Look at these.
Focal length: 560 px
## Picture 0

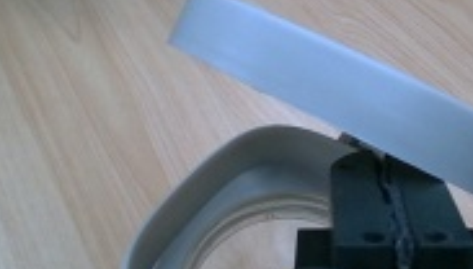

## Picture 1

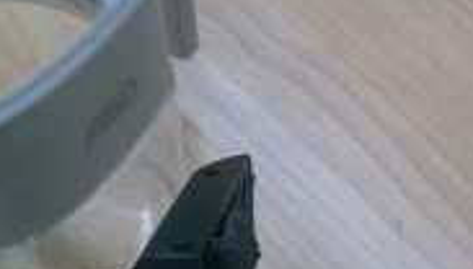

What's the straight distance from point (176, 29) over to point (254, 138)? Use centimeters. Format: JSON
{"answer_cm": 5.1}
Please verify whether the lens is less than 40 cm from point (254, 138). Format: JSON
{"answer": true}
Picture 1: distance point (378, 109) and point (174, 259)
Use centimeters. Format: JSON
{"answer_cm": 17.6}
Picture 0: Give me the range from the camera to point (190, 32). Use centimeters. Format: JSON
{"answer_cm": 10.8}
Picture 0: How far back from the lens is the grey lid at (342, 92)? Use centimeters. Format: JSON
{"answer_cm": 8.9}
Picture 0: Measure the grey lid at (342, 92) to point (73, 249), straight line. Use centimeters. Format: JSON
{"answer_cm": 19.9}
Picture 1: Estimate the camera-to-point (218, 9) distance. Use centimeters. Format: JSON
{"answer_cm": 26.5}
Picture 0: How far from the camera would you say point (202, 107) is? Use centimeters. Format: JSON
{"answer_cm": 31.4}
